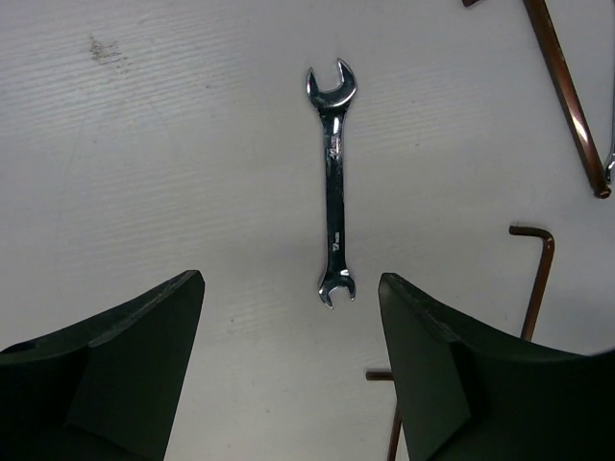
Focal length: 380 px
Pixel (268, 138) — depth in mm? Reply in plain English.
Answer:
The depth of pixel (268, 138) is 217mm.
how far is it pixel (496, 345) to the silver wrench near (333, 183)
I need it in mm. Reply in plain English.
Answer:
The 3D distance between pixel (496, 345) and the silver wrench near (333, 183) comes to 163mm.
If you stretched a string from pixel (227, 129) straight to pixel (85, 171), how long would it be in mm? Reply in plain English.
Answer:
Straight-line distance, pixel (227, 129) to pixel (85, 171): 84mm.
Range to the silver wrench near (333, 183) in mm? Reply in plain English.
Answer:
The estimated depth of the silver wrench near (333, 183) from the camera is 228mm.
How far into the scene is pixel (221, 41), counting from the camera in mm? Reply in plain English.
Answer:
Pixel (221, 41) has a depth from the camera of 202mm.
Between pixel (85, 171) and pixel (496, 345), which is at greater depth? Reply in plain English.
Answer:
Between pixel (85, 171) and pixel (496, 345), the one lying at greater depth is pixel (85, 171).
